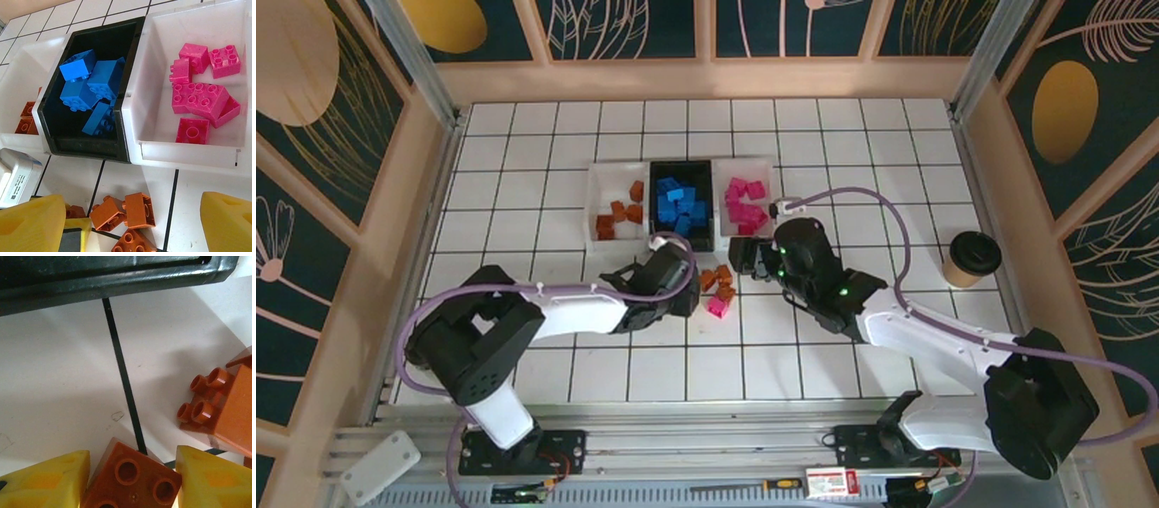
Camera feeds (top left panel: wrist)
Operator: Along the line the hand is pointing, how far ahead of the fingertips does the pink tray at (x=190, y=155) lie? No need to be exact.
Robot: ~0.10 metres
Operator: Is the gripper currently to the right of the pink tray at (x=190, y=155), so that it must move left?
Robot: no
